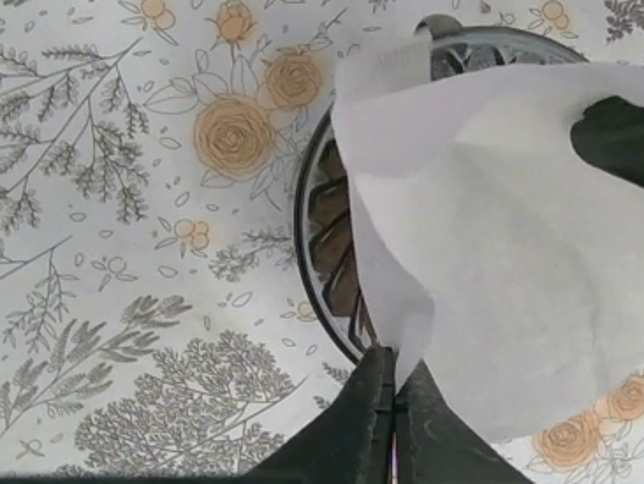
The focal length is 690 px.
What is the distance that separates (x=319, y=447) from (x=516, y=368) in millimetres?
85

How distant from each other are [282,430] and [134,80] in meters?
0.188

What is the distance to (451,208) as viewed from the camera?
0.151 metres

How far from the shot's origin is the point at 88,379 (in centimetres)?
34.9

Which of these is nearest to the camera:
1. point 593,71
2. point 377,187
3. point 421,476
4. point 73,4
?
point 421,476

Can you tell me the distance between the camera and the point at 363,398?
10.8 cm

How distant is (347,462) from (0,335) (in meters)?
0.308

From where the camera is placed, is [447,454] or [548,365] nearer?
[447,454]

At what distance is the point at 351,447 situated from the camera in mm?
87

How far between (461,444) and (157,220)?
0.281 m

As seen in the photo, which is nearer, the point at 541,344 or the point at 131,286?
the point at 541,344

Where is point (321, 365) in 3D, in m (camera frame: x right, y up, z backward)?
(0.000, -0.064, -0.355)

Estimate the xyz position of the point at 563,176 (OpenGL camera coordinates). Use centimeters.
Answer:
(5.5, 1.5, -15.0)

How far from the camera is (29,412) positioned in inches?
13.71

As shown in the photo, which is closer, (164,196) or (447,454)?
(447,454)

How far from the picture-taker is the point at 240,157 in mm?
350

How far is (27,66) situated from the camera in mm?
344

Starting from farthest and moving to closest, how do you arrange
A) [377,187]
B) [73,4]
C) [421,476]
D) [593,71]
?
[73,4] > [377,187] > [593,71] > [421,476]

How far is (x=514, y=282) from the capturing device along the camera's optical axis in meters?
0.157

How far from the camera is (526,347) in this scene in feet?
0.523

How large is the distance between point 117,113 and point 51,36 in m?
0.046

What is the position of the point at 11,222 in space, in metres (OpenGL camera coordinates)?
(-0.147, 0.009, -0.346)

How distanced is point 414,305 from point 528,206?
3.6cm
